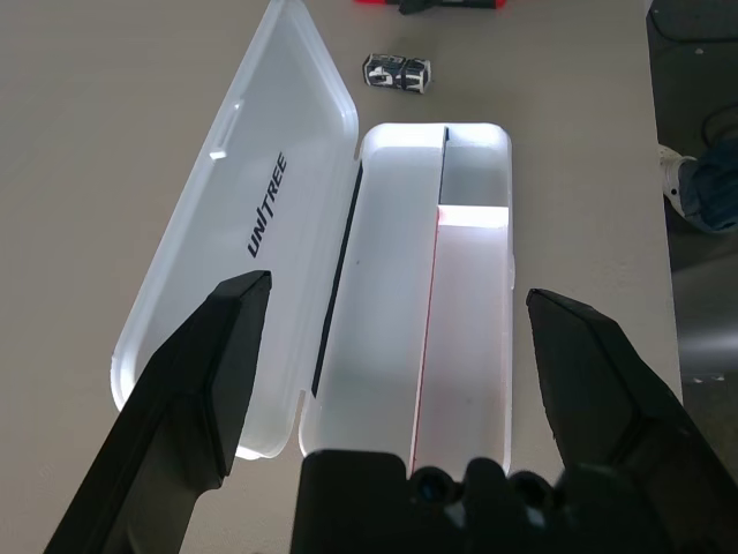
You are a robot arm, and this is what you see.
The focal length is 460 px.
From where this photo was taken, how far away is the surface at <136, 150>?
The depth is 34.4 cm.

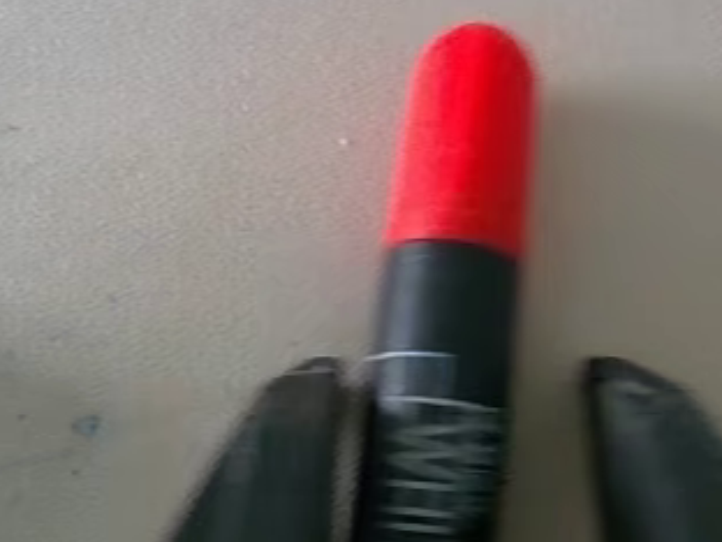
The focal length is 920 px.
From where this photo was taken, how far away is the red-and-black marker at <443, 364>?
The depth is 11.7 cm.

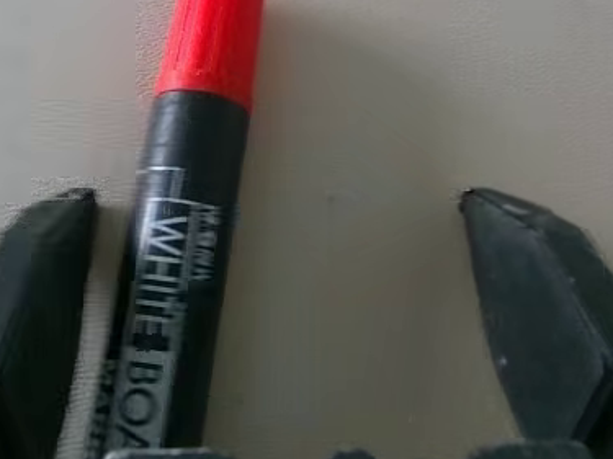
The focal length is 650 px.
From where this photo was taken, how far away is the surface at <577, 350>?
The depth is 9.1 cm.

